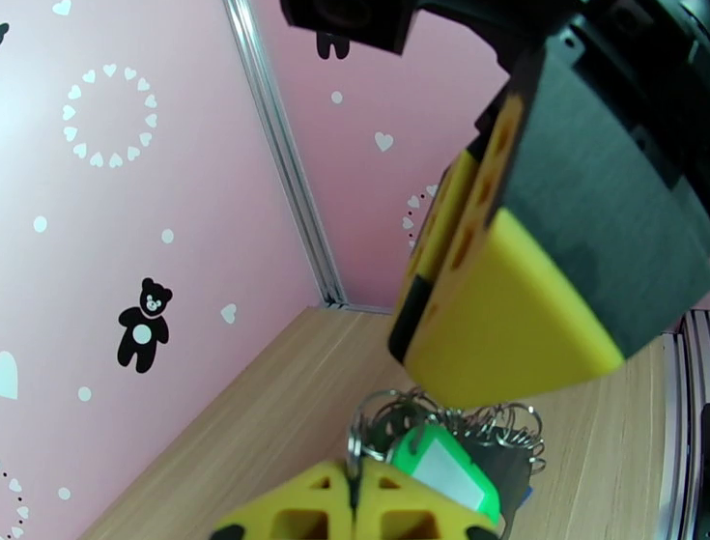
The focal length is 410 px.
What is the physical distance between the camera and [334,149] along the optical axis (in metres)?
0.74

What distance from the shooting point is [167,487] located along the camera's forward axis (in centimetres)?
49.2

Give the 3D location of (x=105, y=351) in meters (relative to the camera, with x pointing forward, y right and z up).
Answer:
(0.514, -0.376, -0.121)

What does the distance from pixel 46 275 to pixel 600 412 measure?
76.1 centimetres

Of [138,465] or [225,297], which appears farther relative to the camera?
[225,297]

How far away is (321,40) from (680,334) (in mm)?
791

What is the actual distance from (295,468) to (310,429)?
0.237 feet

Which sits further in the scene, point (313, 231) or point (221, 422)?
point (313, 231)

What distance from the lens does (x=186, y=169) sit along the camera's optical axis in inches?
25.12

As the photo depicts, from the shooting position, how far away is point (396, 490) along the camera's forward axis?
0.242 feet

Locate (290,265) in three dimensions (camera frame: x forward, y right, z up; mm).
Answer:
(840, -134, 10)

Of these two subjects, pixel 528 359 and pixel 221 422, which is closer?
pixel 528 359

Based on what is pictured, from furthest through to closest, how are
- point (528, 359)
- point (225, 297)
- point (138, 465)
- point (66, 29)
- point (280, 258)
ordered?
point (280, 258), point (225, 297), point (138, 465), point (66, 29), point (528, 359)

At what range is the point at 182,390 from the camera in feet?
2.04

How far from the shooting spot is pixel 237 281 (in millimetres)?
731

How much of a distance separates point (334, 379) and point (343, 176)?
14.79 inches

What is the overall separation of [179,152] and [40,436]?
1.697 ft

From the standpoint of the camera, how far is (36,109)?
0.40 metres

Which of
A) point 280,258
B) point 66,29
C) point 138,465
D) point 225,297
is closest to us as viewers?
point 66,29

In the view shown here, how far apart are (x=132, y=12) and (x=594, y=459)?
94.2 centimetres

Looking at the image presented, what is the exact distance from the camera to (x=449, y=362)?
7.0cm

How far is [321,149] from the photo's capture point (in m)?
0.76

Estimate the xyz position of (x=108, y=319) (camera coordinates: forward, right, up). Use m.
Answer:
(0.523, -0.372, -0.073)
